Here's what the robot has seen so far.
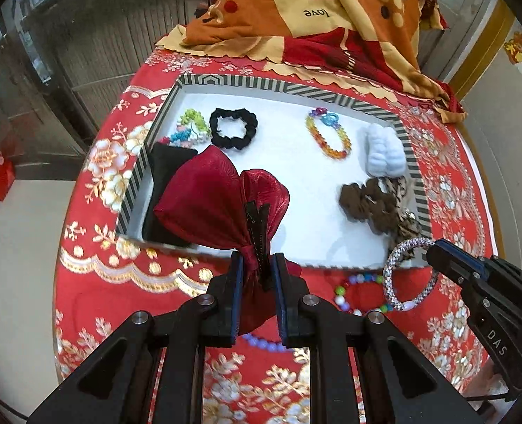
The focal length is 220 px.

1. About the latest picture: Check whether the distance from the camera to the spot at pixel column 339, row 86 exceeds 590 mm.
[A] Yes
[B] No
B
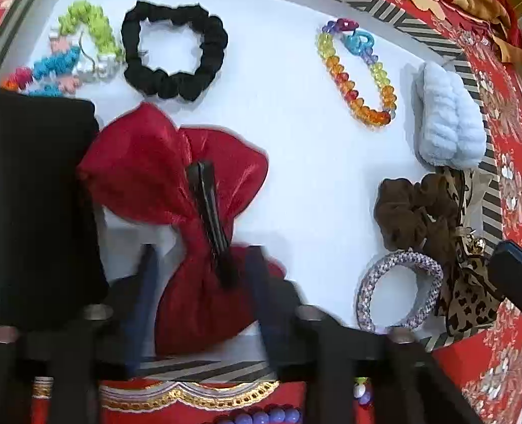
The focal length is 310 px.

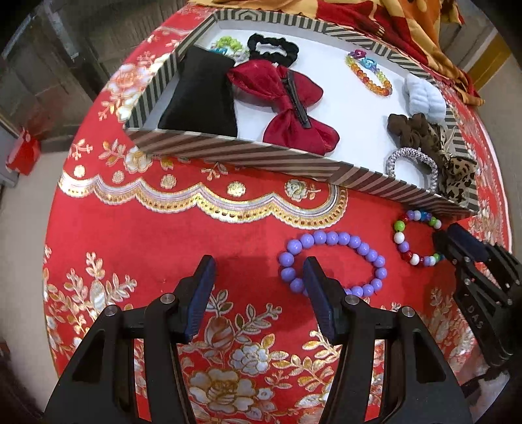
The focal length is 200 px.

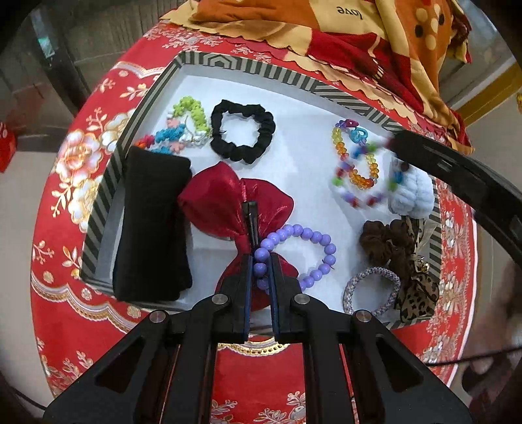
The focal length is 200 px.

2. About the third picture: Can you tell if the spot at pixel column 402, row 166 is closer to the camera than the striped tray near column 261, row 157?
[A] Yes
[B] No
B
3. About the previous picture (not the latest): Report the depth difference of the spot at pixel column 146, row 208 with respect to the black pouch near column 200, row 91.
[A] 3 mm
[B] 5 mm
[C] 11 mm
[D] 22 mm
D
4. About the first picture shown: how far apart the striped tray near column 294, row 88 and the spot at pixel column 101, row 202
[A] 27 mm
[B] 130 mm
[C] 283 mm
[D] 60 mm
C
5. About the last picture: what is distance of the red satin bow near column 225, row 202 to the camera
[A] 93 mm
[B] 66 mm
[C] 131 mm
C
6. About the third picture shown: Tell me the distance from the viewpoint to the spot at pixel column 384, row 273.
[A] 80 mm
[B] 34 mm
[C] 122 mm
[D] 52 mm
C
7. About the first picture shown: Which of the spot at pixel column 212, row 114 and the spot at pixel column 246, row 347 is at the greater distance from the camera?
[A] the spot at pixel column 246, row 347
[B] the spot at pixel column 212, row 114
B
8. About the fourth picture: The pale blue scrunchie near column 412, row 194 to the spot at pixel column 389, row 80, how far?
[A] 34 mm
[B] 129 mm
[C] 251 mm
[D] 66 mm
C
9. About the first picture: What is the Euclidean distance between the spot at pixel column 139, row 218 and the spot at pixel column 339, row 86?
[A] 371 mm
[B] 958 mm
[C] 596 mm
A
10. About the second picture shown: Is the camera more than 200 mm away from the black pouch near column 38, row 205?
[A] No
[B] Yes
A
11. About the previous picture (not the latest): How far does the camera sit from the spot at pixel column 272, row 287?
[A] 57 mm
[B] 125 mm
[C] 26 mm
B
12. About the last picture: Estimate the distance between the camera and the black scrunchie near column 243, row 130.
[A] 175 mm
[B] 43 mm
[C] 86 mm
A
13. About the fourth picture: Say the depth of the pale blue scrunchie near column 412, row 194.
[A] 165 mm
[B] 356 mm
A
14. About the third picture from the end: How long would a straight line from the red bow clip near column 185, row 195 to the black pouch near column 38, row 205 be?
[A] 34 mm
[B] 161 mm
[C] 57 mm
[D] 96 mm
C
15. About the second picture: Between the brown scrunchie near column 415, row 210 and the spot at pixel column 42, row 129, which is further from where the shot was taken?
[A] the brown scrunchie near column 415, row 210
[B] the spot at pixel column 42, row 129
A
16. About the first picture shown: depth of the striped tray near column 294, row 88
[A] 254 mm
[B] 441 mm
A
